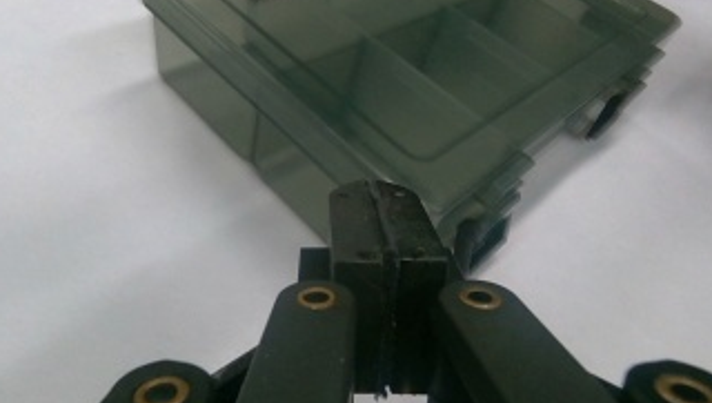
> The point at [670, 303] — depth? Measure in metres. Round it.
0.19 metres
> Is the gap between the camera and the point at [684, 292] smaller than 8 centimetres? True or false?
false
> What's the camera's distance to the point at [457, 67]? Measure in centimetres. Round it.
19 centimetres
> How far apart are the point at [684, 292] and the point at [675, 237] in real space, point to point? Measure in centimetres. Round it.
3 centimetres
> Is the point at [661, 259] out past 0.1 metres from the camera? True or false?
true
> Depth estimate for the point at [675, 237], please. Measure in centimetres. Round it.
21 centimetres
